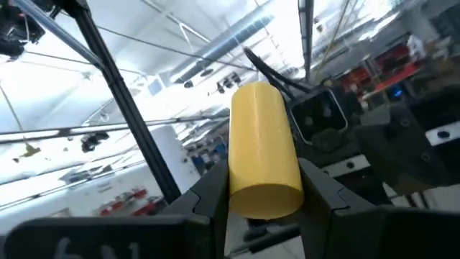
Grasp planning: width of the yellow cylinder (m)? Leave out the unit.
0.027
